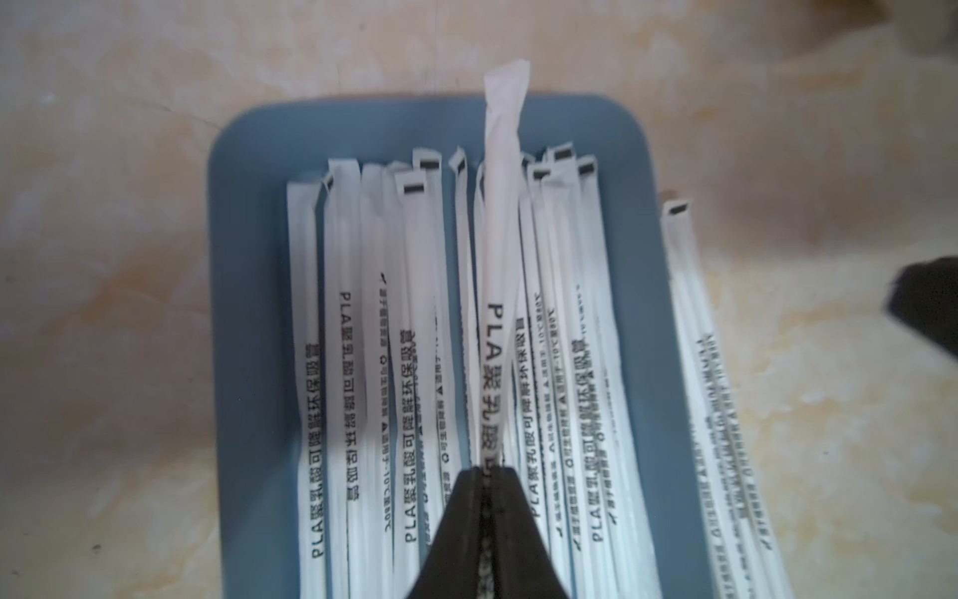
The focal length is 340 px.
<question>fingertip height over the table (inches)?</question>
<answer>Approximately 2.9 inches</answer>
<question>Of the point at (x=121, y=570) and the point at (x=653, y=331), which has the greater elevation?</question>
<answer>The point at (x=653, y=331)</answer>
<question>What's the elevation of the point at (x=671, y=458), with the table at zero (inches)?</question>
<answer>Approximately 0.7 inches</answer>
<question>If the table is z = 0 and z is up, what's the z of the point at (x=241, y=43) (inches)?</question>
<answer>Approximately 0.0 inches</answer>
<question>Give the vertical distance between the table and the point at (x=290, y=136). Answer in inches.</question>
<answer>Approximately 0.9 inches</answer>
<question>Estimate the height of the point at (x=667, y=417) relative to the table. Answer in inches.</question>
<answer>Approximately 0.8 inches</answer>
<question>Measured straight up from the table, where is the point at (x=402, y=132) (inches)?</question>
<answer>Approximately 0.8 inches</answer>
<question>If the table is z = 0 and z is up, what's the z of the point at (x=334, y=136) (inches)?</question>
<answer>Approximately 0.8 inches</answer>
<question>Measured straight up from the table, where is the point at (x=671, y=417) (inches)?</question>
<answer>Approximately 0.9 inches</answer>
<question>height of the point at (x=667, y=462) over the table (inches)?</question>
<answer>Approximately 0.7 inches</answer>
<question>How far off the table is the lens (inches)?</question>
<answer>Approximately 6.7 inches</answer>
